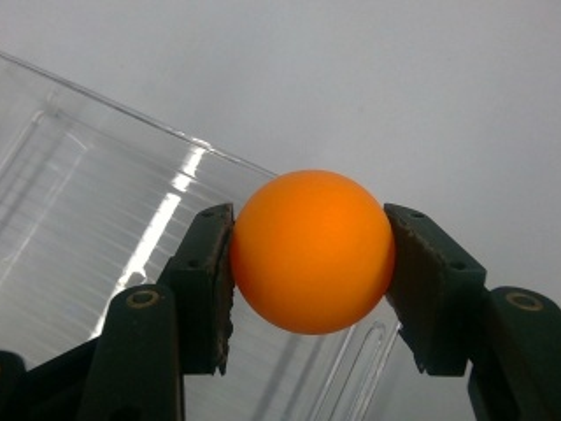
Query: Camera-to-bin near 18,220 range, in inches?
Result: 9.8 inches from the camera.
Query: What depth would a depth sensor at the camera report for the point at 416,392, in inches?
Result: Close to 9.1 inches.
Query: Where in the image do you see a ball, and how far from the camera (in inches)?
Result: 312,251, 2.9 inches
